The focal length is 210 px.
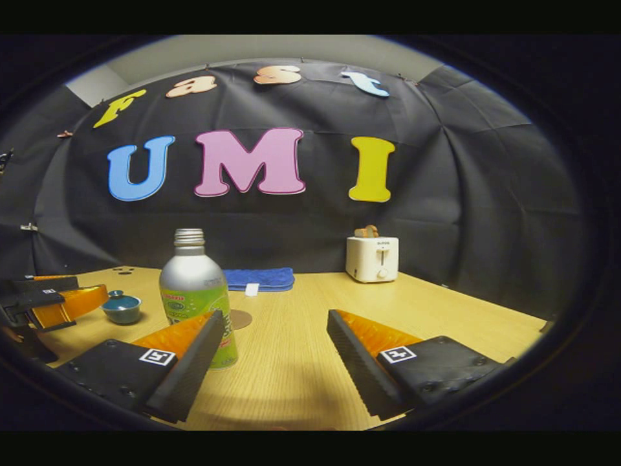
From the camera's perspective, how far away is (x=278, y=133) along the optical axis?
22.87 inches

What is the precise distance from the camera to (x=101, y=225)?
1.465ft

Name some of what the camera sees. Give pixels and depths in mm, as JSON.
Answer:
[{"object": "bottle", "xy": [195, 294], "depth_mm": 134}, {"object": "white toaster", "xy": [372, 257], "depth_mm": 522}, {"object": "teacup", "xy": [121, 307], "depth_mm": 187}]

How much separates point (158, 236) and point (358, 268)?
66.7cm

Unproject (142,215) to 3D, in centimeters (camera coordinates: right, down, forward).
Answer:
(-57.9, -7.5, 54.0)

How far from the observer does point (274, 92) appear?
56.1 centimetres

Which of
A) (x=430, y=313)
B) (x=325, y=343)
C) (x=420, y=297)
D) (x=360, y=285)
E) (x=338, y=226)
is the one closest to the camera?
(x=325, y=343)

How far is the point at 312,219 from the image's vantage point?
65.3 cm

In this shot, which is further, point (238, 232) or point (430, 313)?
point (238, 232)

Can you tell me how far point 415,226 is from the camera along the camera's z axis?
671mm

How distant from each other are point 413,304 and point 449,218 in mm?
506

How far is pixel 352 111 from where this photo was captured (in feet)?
1.983

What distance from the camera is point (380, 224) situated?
67.2 centimetres

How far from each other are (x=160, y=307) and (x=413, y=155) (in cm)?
90.0

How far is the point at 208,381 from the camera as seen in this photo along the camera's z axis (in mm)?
137

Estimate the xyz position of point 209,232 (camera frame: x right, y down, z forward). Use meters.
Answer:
(-0.322, -0.005, 0.605)

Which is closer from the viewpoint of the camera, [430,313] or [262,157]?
[430,313]

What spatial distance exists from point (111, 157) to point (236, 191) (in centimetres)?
53.4
